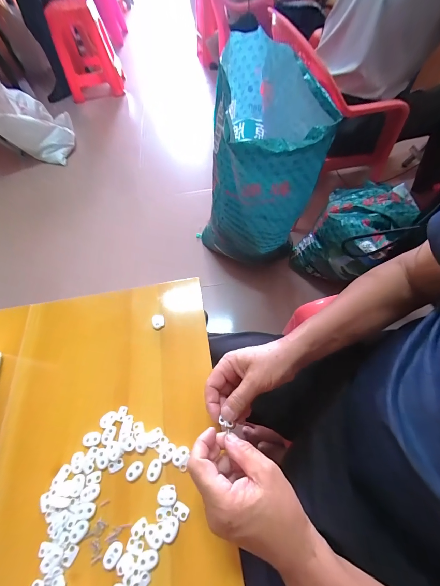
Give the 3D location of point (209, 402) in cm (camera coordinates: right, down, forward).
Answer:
(-1.3, 13.6, 31.6)

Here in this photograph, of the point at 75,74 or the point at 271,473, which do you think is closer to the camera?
the point at 271,473

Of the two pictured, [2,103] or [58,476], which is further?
[2,103]

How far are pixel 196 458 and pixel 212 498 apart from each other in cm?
3.5

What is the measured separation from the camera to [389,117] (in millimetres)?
764

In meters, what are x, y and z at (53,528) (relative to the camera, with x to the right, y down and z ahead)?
(-0.192, 0.271, 0.292)

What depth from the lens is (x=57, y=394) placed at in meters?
0.428

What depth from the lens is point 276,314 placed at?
1.017 meters

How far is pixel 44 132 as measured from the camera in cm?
142.5

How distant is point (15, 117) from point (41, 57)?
3.374ft

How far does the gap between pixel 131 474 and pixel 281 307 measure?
2.657 feet

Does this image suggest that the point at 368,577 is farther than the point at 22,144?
No

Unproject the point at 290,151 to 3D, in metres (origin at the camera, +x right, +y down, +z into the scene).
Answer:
(0.150, -0.302, 0.544)

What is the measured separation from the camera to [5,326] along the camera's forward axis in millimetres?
447

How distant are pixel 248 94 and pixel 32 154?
1457 millimetres

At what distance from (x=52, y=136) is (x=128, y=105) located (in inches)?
30.18

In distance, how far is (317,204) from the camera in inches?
58.42

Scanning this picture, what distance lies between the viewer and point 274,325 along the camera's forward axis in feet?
3.351

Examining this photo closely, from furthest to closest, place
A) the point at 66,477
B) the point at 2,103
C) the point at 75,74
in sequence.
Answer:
1. the point at 75,74
2. the point at 2,103
3. the point at 66,477

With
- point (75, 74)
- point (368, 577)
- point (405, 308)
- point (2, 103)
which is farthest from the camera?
point (75, 74)

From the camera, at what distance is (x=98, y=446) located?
331mm

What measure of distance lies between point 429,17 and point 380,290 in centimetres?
83.8

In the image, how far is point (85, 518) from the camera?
295 millimetres
